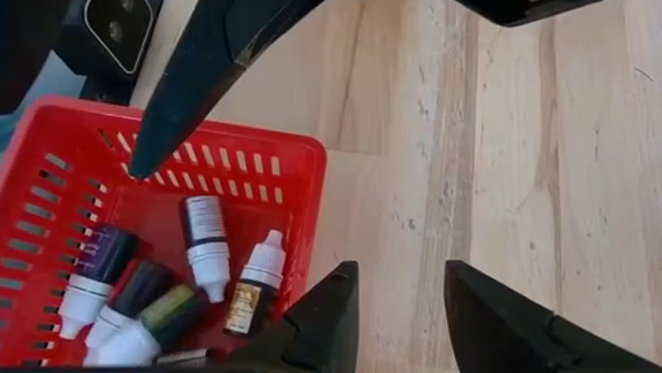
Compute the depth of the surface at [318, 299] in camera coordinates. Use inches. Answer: ~3.2 inches.
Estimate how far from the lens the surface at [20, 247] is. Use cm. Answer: ~16.7 centimeters.
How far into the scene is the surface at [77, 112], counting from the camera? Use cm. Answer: ~16.9 centimeters.
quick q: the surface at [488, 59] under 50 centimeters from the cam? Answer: Yes.
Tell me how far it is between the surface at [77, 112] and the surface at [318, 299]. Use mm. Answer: ~137 millimeters.
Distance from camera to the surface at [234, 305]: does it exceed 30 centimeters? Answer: No.
